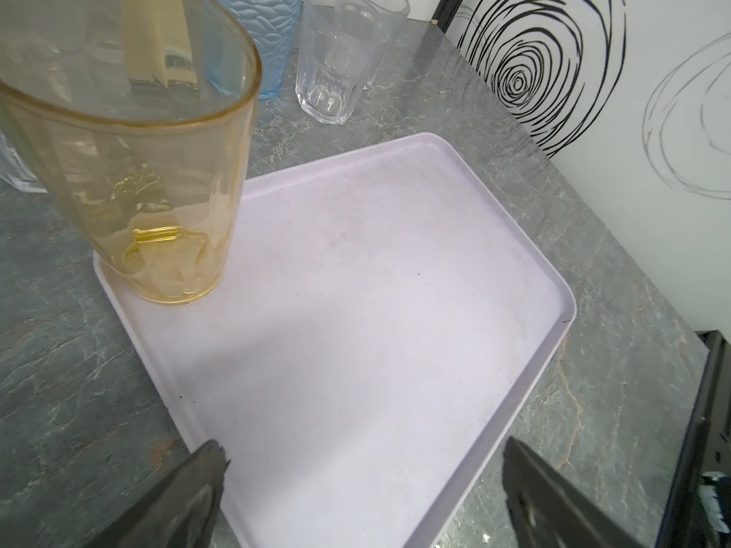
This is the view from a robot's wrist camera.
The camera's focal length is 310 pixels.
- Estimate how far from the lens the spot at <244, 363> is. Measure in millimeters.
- Estimated at 198 millimeters.
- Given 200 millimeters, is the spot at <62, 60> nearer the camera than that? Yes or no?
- Yes.
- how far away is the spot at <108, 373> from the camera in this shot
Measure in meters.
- Close to 0.17 meters.
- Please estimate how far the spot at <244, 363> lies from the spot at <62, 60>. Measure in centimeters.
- Around 16 centimeters, point to point.
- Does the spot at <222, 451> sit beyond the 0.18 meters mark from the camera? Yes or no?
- No.
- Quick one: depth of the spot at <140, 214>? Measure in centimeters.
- The depth is 12 centimeters.
